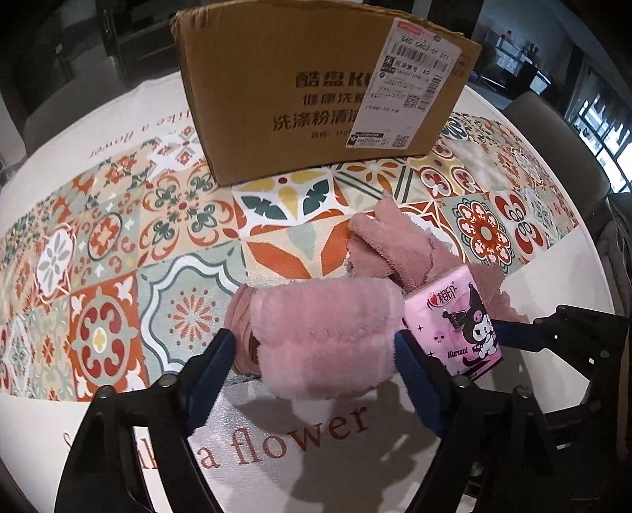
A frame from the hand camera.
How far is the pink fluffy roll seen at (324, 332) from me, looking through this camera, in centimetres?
8.9
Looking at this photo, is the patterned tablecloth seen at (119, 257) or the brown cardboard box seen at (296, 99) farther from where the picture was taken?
patterned tablecloth
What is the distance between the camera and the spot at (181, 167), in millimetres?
202
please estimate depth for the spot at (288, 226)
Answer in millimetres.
182
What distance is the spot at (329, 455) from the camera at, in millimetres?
118
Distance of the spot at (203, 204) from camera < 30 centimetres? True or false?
true
